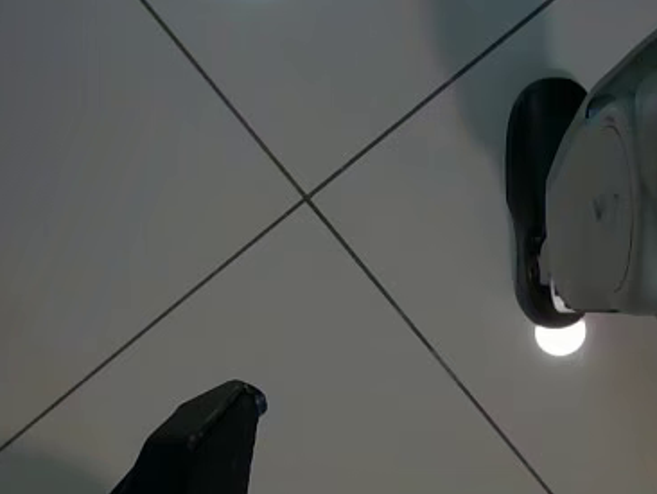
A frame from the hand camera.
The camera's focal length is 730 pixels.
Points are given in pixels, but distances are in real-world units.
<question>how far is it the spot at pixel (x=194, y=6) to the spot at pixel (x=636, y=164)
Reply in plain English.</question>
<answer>It's about 44.9 cm.</answer>
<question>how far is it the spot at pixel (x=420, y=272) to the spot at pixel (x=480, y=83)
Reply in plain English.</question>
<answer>It's about 15.9 cm.</answer>
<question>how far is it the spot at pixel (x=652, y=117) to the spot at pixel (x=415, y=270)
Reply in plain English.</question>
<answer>It's about 42.3 cm.</answer>
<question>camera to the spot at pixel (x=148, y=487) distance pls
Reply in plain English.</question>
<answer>Somewhere near 7.9 cm.</answer>
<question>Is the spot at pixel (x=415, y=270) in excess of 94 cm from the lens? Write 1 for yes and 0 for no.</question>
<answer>0</answer>
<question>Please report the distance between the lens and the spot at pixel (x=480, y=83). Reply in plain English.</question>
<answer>The depth is 56.1 cm.</answer>
